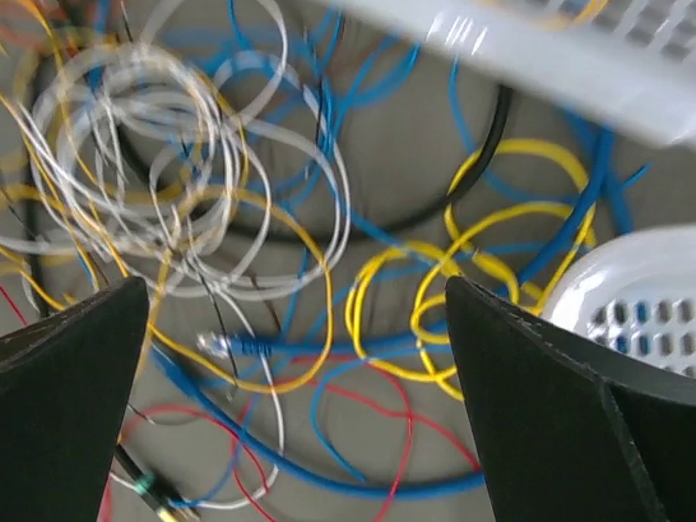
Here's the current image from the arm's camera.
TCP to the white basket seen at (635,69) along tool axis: 39 millimetres
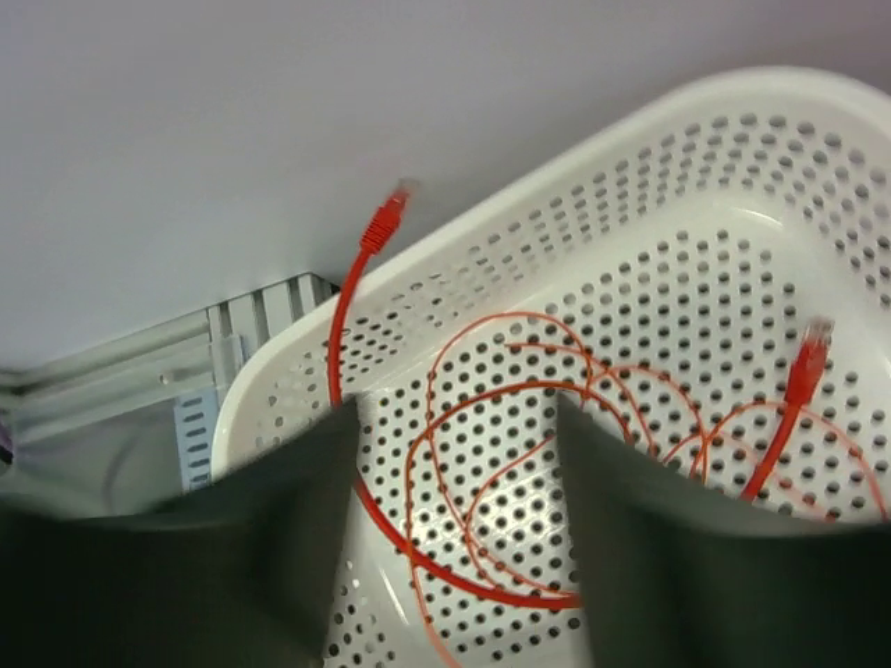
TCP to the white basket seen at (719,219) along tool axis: 162 millimetres
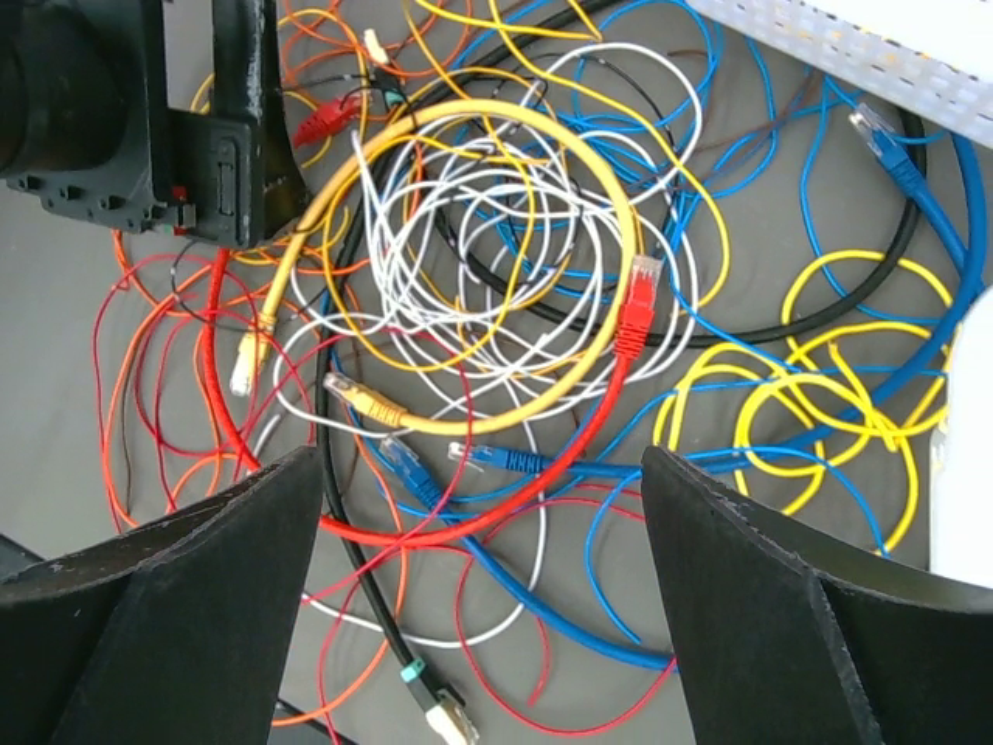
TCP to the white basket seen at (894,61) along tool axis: 138 millimetres
